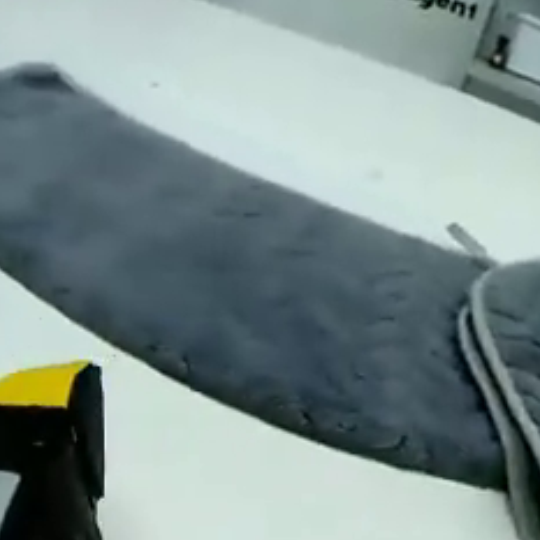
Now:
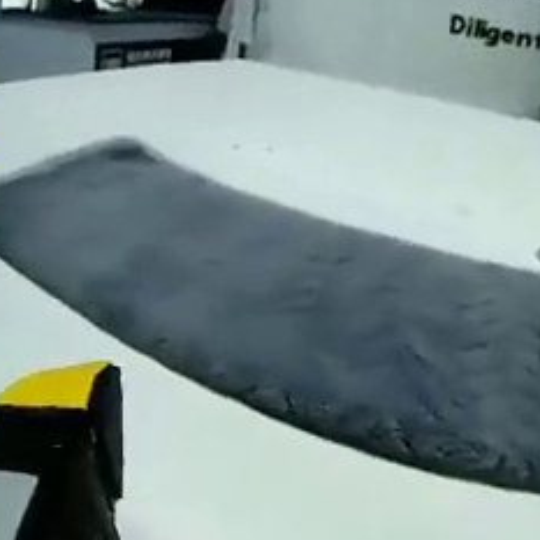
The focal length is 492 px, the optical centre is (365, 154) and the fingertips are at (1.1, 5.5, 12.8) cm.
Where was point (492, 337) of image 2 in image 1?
[401, 313]
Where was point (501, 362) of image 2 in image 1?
[408, 341]
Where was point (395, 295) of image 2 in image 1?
[306, 260]
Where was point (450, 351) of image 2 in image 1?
[356, 324]
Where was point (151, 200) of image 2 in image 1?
[64, 132]
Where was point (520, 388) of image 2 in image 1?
[424, 369]
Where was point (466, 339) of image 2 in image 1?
[374, 313]
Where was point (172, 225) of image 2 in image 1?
[83, 162]
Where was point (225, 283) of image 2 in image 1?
[134, 232]
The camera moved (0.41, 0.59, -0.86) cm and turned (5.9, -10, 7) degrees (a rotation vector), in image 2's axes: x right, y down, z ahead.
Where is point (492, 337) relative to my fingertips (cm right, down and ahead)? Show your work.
Match in image 1: (401, 313)
Lens distortion: too large to triangulate
Estimated depth ≈ 22.7 cm
Right of the camera ≈ 6.3 cm
Down from the camera ≈ 9.1 cm
Offset = (right, down, depth) - fingertips = (6.3, 9.1, 22.7) - (1.1, 5.5, 12.8) = (5.2, 3.6, 9.9) cm
If I closed now, would that point be between the fingertips? no
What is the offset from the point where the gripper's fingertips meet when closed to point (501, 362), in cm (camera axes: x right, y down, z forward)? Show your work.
Match in image 1: (408, 341)
Lens distortion: too large to triangulate
Estimated depth ≈ 20.9 cm
Right of the camera ≈ 6.4 cm
Down from the camera ≈ 9.7 cm
Offset = (right, down, depth) - fingertips = (6.4, 9.7, 20.9) - (1.1, 5.5, 12.8) = (5.3, 4.2, 8.1) cm
If I closed now, would that point be between the fingertips? no
